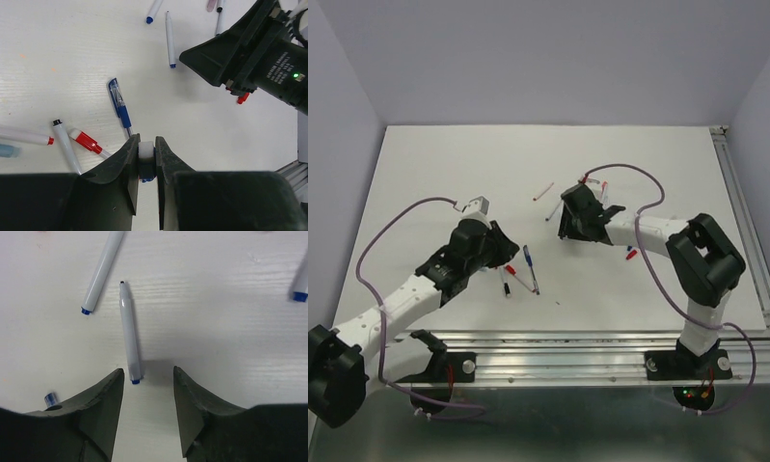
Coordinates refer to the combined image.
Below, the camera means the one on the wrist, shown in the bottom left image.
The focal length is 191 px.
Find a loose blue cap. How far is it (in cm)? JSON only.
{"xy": [49, 398], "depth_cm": 19.8}
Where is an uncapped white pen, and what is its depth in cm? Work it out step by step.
Pixel: (130, 332)
Opposite edges: (122, 281), (136, 384)
Size in pixels = √((136 − 122)² + (384 − 281)²) = 104 px
Physical size ≈ 8.6 cm
Depth = focal length × physical size / size in pixels = 191 × 8.6 / 104 = 15.8 cm
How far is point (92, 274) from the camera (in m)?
0.159
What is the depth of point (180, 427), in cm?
11.3
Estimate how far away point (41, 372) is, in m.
0.200
